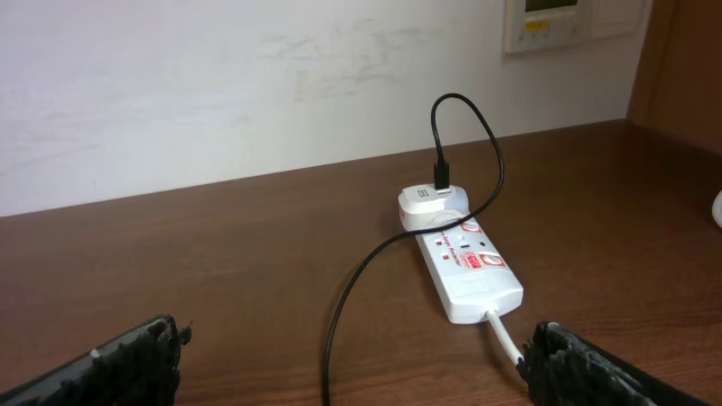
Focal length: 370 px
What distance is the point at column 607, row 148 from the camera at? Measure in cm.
Depth: 56.1 cm.
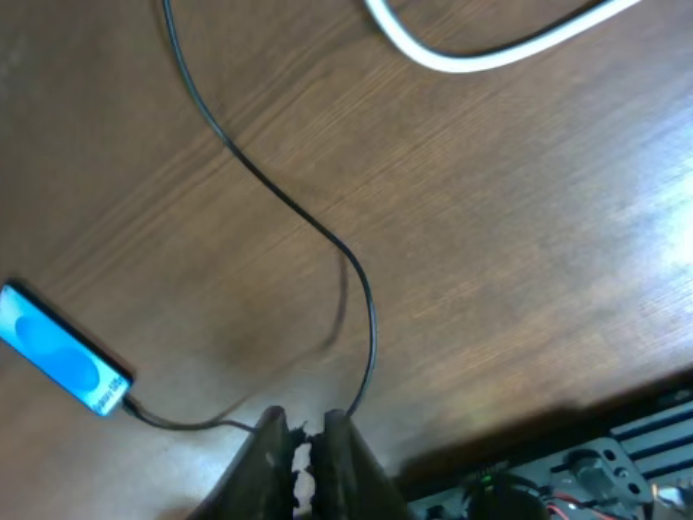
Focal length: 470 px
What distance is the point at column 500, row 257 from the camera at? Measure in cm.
Depth: 33.8 cm.
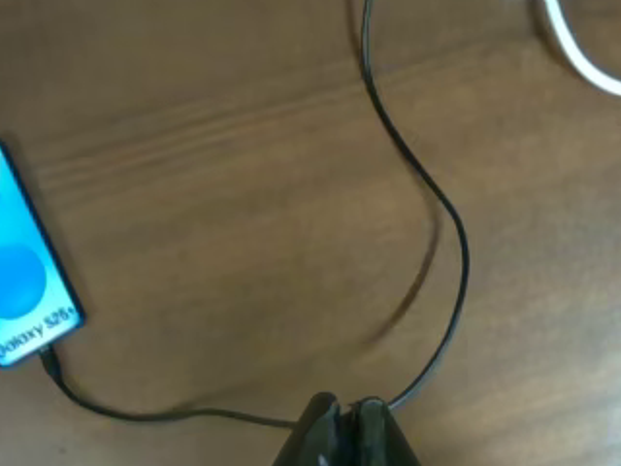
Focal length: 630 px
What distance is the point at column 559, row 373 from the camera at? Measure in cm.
Depth: 41.6 cm.
